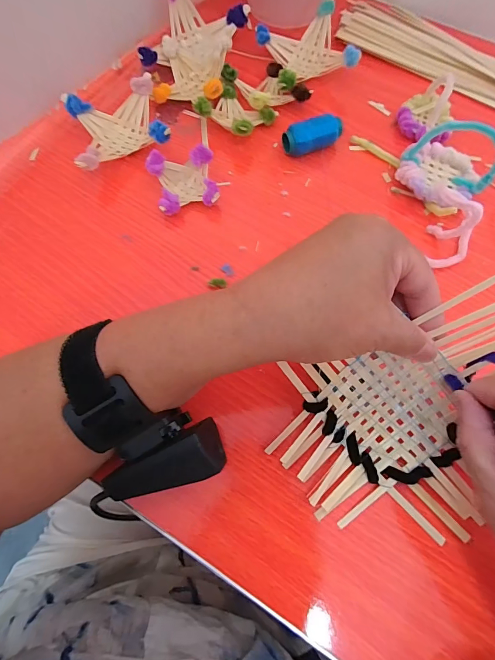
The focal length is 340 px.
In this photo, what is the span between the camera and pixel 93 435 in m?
0.173

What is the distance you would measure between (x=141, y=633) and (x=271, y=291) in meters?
0.245

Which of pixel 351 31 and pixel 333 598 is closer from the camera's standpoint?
pixel 333 598

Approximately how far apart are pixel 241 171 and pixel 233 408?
0.222 m

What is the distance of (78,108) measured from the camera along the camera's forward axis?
0.318 metres

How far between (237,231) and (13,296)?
0.637ft

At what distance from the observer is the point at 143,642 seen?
0.223 m

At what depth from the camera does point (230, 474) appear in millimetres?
235

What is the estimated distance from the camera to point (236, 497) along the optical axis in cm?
23.0

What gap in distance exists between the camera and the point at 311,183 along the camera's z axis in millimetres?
320

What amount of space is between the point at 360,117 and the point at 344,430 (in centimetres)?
31.3

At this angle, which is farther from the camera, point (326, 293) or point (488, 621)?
point (488, 621)

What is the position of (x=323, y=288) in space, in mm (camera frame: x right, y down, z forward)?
(34, -19, 155)

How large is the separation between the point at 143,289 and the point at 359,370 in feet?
0.594

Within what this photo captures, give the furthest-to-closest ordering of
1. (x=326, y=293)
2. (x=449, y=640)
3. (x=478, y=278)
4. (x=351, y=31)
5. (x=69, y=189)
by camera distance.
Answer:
(x=351, y=31)
(x=69, y=189)
(x=478, y=278)
(x=449, y=640)
(x=326, y=293)

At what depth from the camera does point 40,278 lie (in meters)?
0.287

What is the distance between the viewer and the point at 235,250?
0.969ft

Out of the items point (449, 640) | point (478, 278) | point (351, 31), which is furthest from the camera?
point (351, 31)

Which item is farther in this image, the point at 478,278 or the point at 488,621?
the point at 478,278

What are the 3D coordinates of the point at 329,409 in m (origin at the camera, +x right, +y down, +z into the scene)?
(0.054, 0.052, 0.226)

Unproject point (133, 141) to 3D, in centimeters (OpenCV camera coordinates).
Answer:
(-11.2, -18.5, 33.6)

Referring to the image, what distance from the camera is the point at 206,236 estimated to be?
30.3 centimetres

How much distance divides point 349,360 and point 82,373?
15.5 cm
